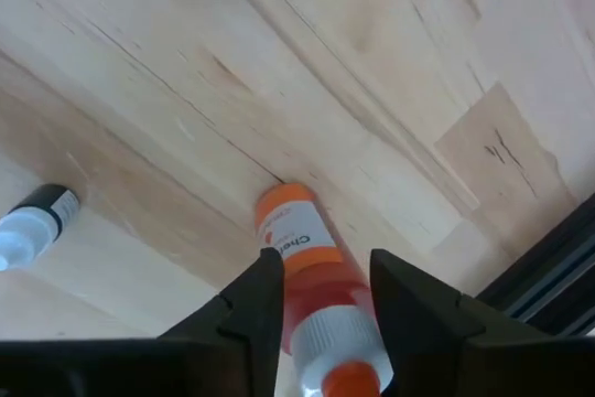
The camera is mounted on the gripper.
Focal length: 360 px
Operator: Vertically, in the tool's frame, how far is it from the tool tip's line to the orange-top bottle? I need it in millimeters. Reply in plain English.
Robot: The orange-top bottle is 10mm down.
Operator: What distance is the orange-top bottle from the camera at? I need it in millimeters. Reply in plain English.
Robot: Somewhere near 91mm.
